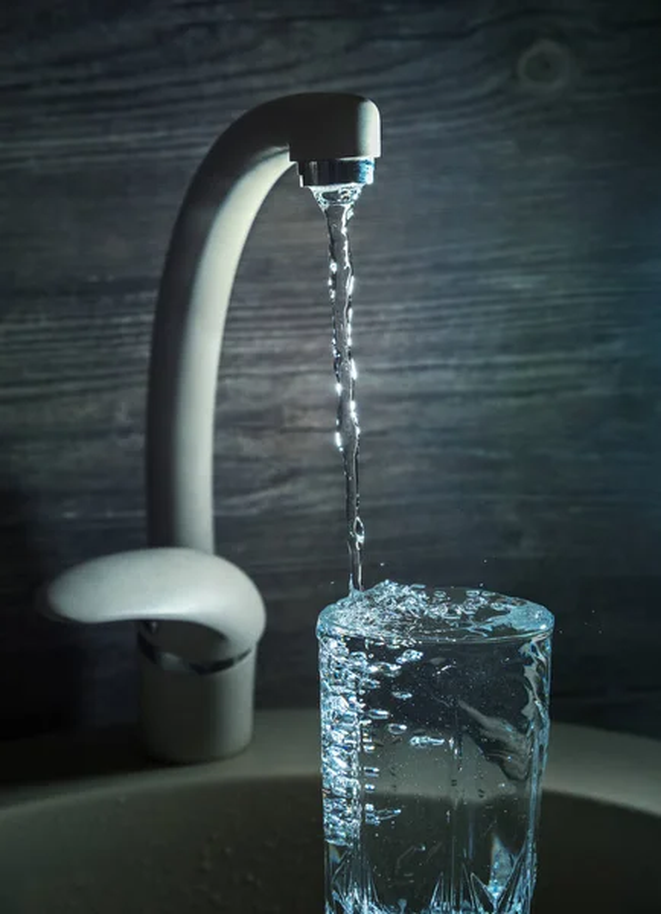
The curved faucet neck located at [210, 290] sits 80.8 centimetres from the camera.
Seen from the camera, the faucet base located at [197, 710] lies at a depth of 83.5 centimetres.
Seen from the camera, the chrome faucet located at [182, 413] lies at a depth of 82.6 centimetres.
